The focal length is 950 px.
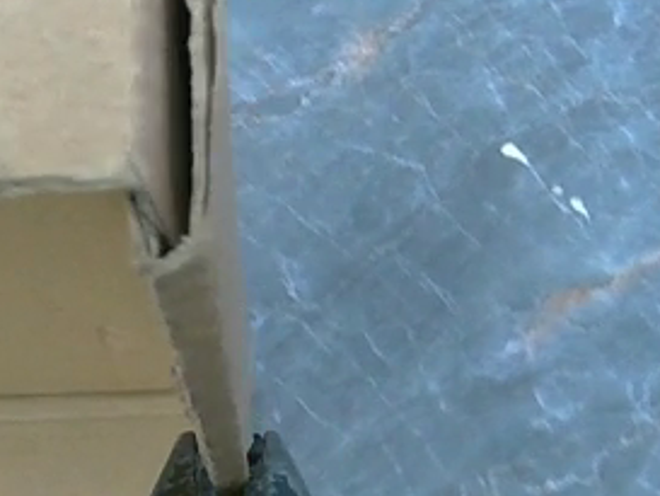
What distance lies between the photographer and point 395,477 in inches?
9.41

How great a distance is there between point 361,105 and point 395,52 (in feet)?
0.073

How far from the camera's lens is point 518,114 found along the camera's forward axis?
0.956ft

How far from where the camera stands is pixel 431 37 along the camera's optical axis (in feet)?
0.993

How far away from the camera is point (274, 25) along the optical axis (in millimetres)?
303

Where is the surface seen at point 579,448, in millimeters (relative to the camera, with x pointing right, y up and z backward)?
(64, -52, -245)

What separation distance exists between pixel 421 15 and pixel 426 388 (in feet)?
0.401

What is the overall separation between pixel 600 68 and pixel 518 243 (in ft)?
0.216

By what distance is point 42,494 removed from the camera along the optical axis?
0.232m

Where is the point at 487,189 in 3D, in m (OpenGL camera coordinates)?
(0.045, 0.016, -0.279)

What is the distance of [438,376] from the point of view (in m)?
0.252

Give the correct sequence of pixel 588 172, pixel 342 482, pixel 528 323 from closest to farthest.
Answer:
pixel 342 482 < pixel 528 323 < pixel 588 172

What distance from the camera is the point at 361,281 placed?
264mm

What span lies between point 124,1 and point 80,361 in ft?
0.562

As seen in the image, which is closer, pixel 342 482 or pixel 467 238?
pixel 342 482

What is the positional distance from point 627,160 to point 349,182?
81 millimetres

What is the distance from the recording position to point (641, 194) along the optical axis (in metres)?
0.280

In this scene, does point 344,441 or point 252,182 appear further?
point 252,182

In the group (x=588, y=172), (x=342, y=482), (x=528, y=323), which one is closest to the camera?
(x=342, y=482)

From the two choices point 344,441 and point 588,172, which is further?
point 588,172

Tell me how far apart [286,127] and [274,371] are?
0.077 meters

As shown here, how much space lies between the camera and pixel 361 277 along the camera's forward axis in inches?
10.41

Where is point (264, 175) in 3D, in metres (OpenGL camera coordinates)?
(-0.019, 0.021, -0.278)
